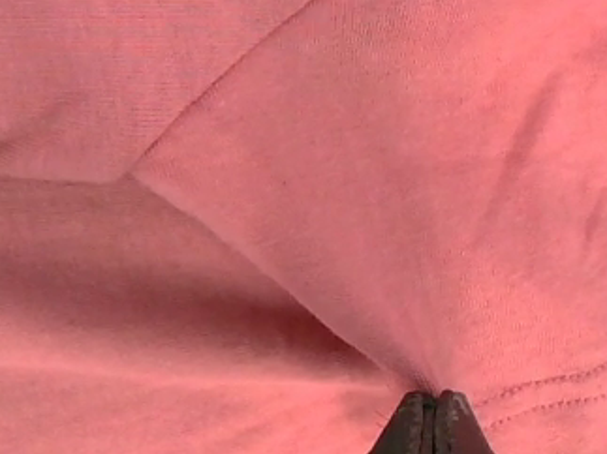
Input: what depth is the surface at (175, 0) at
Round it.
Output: 14 cm
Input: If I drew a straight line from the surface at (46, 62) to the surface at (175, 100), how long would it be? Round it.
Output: 2 cm
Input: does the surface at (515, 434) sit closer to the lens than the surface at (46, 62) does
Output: nope
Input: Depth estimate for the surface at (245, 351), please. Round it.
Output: 16 cm
